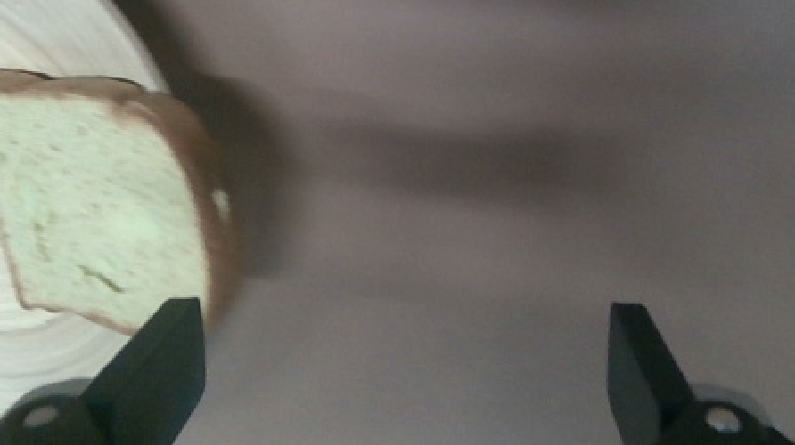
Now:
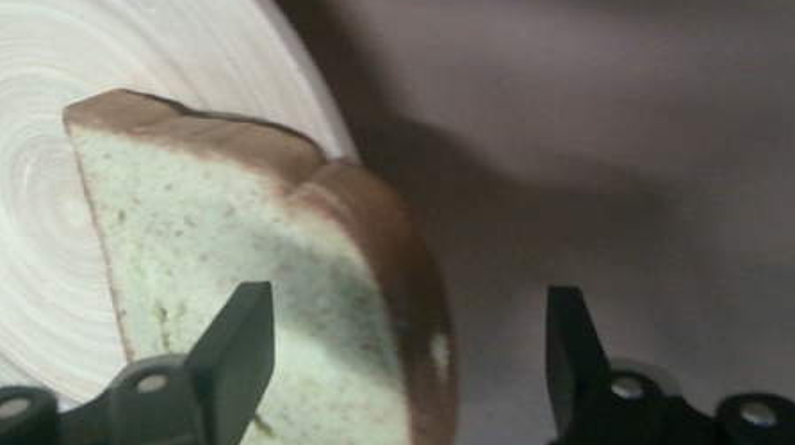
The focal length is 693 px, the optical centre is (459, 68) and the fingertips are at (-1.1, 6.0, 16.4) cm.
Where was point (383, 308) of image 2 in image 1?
[181, 172]
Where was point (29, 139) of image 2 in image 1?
out of view
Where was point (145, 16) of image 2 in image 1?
[14, 12]
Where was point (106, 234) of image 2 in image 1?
out of view
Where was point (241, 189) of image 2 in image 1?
[86, 114]
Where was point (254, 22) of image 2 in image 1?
[93, 8]
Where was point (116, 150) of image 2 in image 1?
out of view
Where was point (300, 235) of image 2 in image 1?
[127, 137]
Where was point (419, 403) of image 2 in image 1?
[209, 232]
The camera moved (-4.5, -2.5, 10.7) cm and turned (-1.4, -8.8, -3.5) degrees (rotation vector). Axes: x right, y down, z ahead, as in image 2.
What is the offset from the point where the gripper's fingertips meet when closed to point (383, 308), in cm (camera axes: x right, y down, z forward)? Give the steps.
In image 1: (181, 172)
Lens distortion: small
Without the rotation = (181, 172) rotated by (1.4, 8.8, 3.5) degrees = (294, 137)
Disparity in y = 137 - 308 = -171 px
Pixels from centre = 137 - 68 = 69 px
Depth = (focal length · move down - pixels from centre · move ahead) / disparity = (693 · (-2.5) - 69 · 10.7) / (-171) = (-1732.5 - 738.3) / (-171) = -2470.8 / (-171) = 14.4 cm
Right of the camera = (x - centre x) · depth / focal length = (383 - 459) · 14.4 / 693 = -1.6 cm
Down from the camera = (y - centre y) · depth / focal length = (308 - 68) · 14.4 / 693 = 5.0 cm
From the fingertips = (right, down, depth) - fingertips = (-1.6, 5.0, 14.4) - (-1.1, 6.0, 16.4) = (-0.5, -1.0, -2.0) cm
Between the fingers? maybe
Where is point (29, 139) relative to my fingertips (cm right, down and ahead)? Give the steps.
In image 1: out of view, so can't triangulate
Depth by eye ≈ 24.9 cm
Right of the camera ≈ -15.6 cm
Down from the camera ≈ 2.6 cm
From the fingertips = (right, down, depth) - fingertips = (-15.6, 2.6, 24.9) - (-1.1, 6.0, 16.4) = (-14.5, -3.4, 8.5) cm
Between the fingers? no
